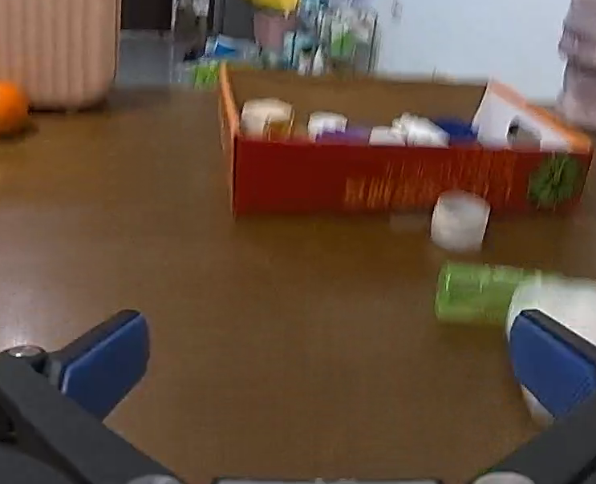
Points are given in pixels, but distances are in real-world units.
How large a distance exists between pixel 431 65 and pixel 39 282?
1.654m

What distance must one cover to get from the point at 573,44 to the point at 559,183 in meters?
0.381

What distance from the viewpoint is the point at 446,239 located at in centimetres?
45.2

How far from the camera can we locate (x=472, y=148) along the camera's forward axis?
0.465 meters

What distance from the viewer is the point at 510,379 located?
1.064 ft

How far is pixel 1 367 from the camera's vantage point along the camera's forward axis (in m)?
0.089

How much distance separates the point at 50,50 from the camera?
59.4 cm

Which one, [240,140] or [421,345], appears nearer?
[421,345]

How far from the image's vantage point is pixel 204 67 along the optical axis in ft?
9.532

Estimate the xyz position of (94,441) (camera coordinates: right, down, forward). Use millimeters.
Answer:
(-27, 27, 73)

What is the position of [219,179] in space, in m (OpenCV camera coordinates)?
(-0.070, -0.055, 0.529)

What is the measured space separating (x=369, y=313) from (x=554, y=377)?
10.25 inches

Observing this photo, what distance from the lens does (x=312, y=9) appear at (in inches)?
92.00

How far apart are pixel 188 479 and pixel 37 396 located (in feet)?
0.612

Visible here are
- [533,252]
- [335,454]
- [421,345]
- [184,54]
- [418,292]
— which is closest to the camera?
[335,454]

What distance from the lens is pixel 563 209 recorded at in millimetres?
518

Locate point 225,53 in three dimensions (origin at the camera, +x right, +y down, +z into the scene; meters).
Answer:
(-0.385, -0.967, 2.974)

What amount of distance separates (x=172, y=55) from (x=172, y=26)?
0.708 meters

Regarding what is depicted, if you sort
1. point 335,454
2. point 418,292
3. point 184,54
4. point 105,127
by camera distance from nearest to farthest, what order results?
1. point 335,454
2. point 418,292
3. point 105,127
4. point 184,54

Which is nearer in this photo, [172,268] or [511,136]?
[172,268]

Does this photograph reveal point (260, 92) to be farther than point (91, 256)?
Yes

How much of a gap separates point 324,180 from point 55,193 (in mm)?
223

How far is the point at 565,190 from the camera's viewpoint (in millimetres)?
505
